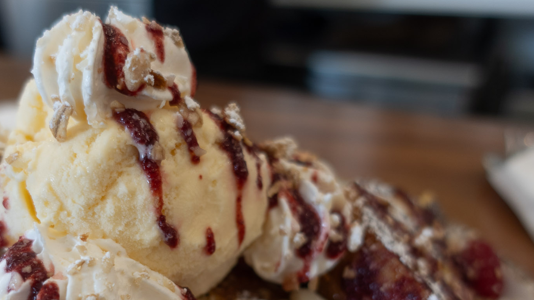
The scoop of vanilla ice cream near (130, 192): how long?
6.0 cm.
